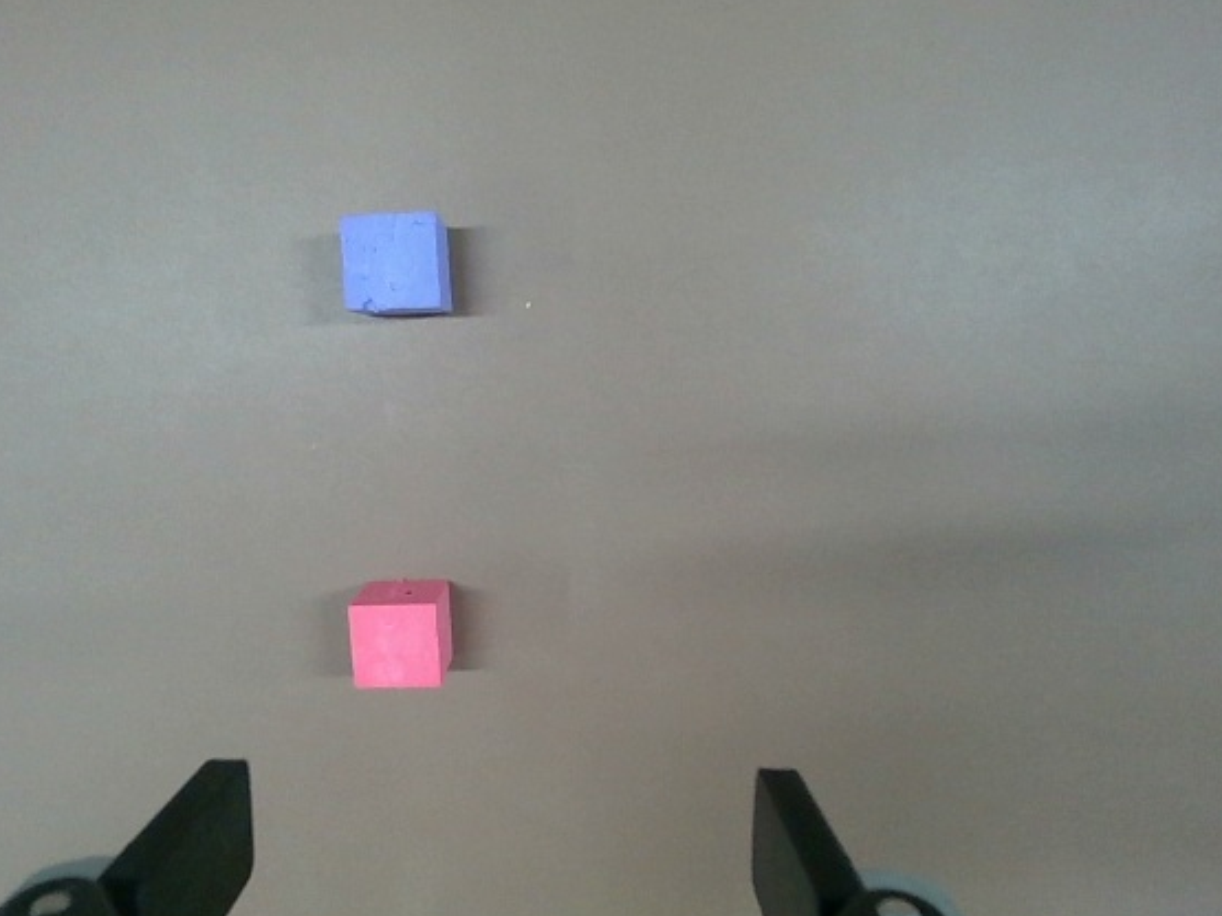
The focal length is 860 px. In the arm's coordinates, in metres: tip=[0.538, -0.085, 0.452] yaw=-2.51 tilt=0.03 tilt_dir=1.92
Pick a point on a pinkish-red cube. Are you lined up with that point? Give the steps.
Pinkish-red cube: pixel (399, 633)
Spot straight below the gripper: (549, 505)
Error right in the picture ≈ -0.102 m
Error up in the picture ≈ -0.078 m
Picture right, in the arm's axes = (cos(yaw), sin(yaw)) = (cos(-2.51), sin(-2.51)) = (-0.807, -0.590)
Picture up, in the arm's axes = (-sin(yaw), cos(yaw)) = (0.590, -0.807)
Move = error right × picture right + error up × picture up = -0.102 × (-0.807, -0.590) + (-0.078) × (0.590, -0.807) = (0.036, 0.123) m
Target = tip + move = (0.538, -0.085) + (0.036, 0.123) = (0.574, 0.038) m
Distance to move = √(0.036² + 0.123²) = 0.128 m
Lined up (within 0.02 m)? 0.128 ≥ 0.02, so no
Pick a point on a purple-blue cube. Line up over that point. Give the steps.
Purple-blue cube: pixel (393, 260)
Spot straight below the gripper: (549, 505)
Error right in the picture ≈ -0.094 m
Error up in the picture ≈ 0.165 m
Picture right, in the arm's axes = (cos(yaw), sin(yaw)) = (cos(-2.51), sin(-2.51)) = (-0.807, -0.590)
Picture up, in the arm's axes = (-sin(yaw), cos(yaw)) = (0.590, -0.807)
Move = error right × picture right + error up × picture up = -0.094 × (-0.807, -0.590) + 0.165 × (0.590, -0.807) = (0.173, -0.078) m
Target = tip + move = (0.538, -0.085) + (0.173, -0.078) = (0.711, -0.163) m
Distance to move = √(0.173² + (-0.078)²) = 0.190 m
Lined up before the move (within 0.02 m)? 0.190 ≥ 0.02, so no
